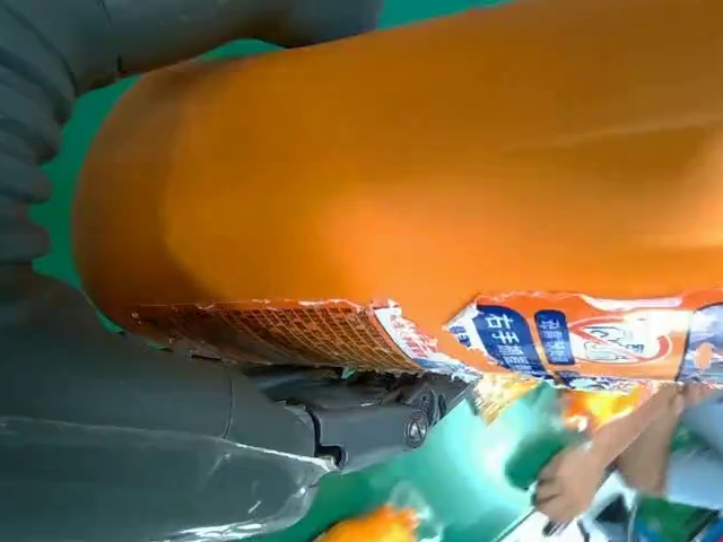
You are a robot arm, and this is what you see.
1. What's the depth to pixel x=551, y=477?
Around 631 millimetres
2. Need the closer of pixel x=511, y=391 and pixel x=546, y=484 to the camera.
Pixel x=511, y=391
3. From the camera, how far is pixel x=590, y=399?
Around 505 millimetres
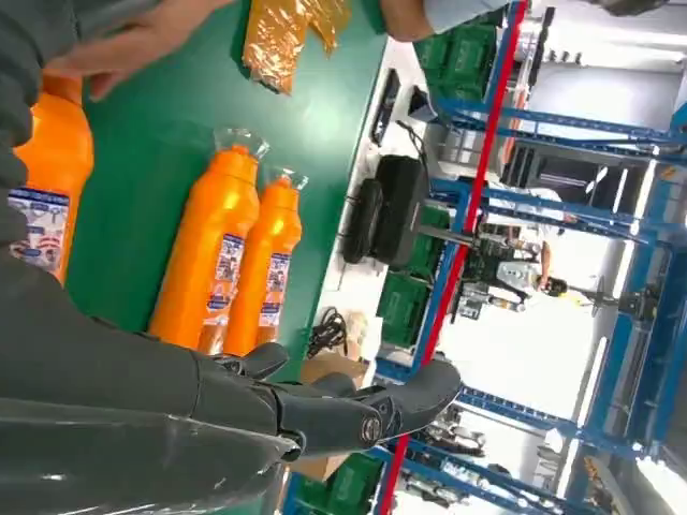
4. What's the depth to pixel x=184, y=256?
Around 472 millimetres
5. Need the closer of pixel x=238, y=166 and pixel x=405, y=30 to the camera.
Pixel x=238, y=166
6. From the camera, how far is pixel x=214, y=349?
Around 502 millimetres
